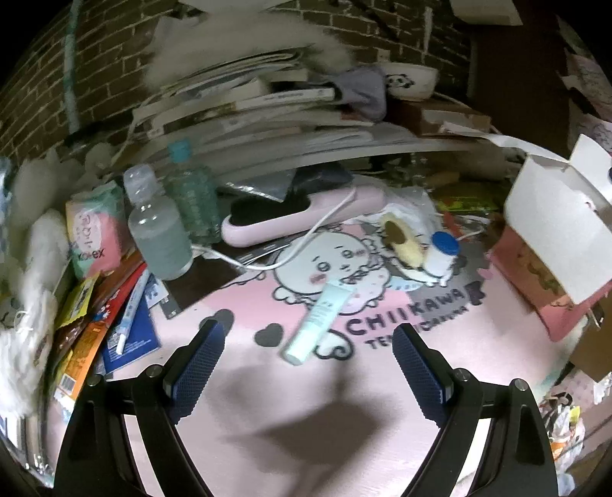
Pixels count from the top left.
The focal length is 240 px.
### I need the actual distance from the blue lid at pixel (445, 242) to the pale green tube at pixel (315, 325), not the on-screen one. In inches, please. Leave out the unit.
5.5

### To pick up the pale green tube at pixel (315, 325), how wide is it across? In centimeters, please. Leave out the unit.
1.8

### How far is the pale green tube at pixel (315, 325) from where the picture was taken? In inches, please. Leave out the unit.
6.2

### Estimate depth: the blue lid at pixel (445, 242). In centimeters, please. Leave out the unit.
19.0

